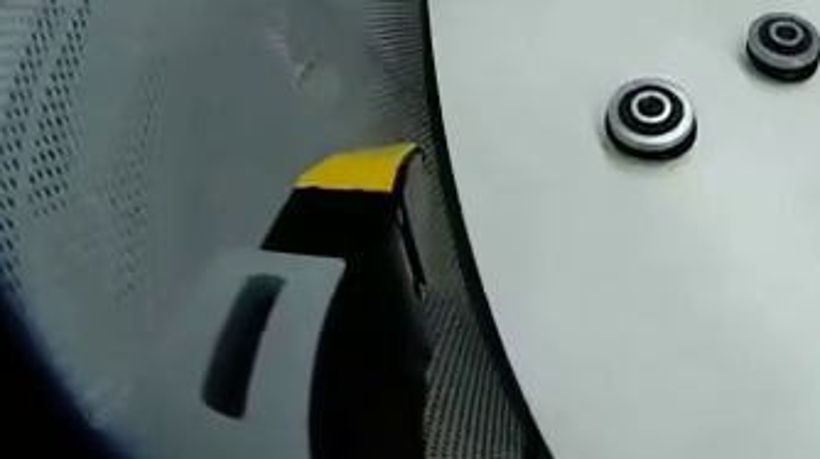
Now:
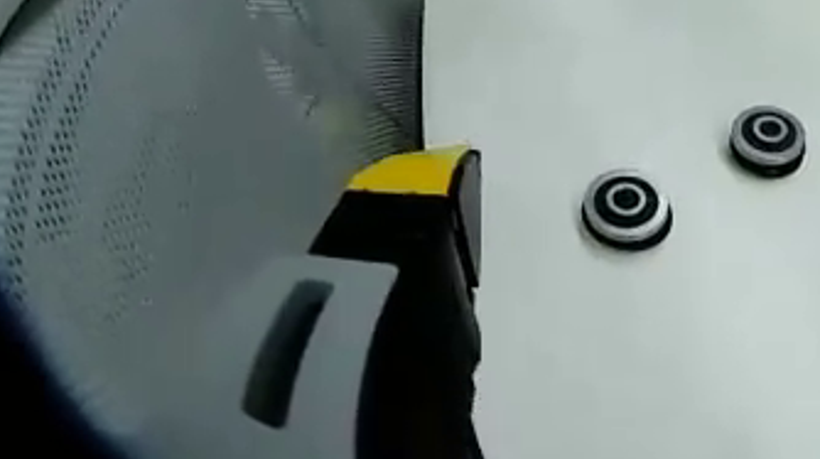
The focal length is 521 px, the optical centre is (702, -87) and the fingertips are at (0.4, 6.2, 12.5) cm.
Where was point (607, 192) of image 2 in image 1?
[631, 101]
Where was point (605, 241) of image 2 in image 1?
[630, 152]
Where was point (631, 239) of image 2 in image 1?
[657, 148]
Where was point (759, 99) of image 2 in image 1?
[773, 7]
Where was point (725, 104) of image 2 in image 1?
[738, 13]
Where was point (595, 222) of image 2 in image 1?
[619, 131]
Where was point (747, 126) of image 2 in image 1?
[763, 30]
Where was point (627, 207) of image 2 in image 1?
[652, 115]
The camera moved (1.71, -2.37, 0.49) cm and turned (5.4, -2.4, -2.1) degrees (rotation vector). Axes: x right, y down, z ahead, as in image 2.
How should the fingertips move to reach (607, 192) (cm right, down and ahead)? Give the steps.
In image 1: (631, 101)
Lens distortion: too large to triangulate
Depth ≈ 22.3 cm
Right of the camera ≈ -4.6 cm
Down from the camera ≈ 13.5 cm
From the fingertips = (right, down, depth) - fingertips = (-4.6, 13.5, 22.3) - (0.4, 6.2, 12.5) = (-5.0, 7.3, 9.8) cm
Between the fingers? no
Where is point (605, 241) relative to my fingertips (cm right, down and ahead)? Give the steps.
In image 1: (630, 152)
Lens distortion: too large to triangulate
Depth ≈ 20.7 cm
Right of the camera ≈ -4.6 cm
Down from the camera ≈ 15.5 cm
From the fingertips = (right, down, depth) - fingertips = (-4.6, 15.5, 20.7) - (0.4, 6.2, 12.5) = (-5.0, 9.3, 8.2) cm
Between the fingers? no
